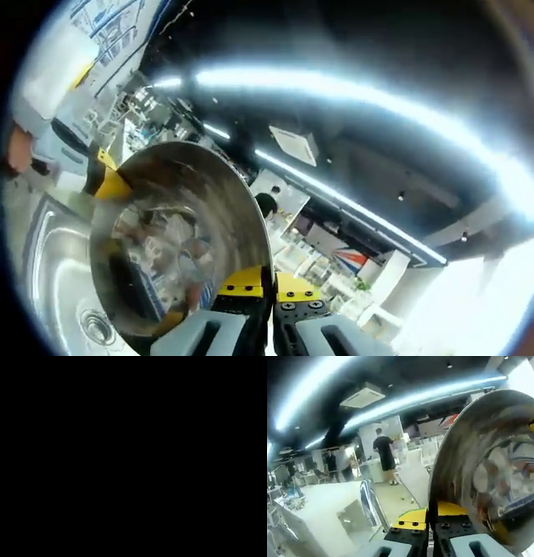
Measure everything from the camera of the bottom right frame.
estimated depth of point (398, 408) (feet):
15
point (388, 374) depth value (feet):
9
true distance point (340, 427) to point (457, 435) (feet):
18
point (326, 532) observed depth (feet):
3
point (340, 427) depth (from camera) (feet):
16
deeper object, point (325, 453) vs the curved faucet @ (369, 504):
point (325, 453)
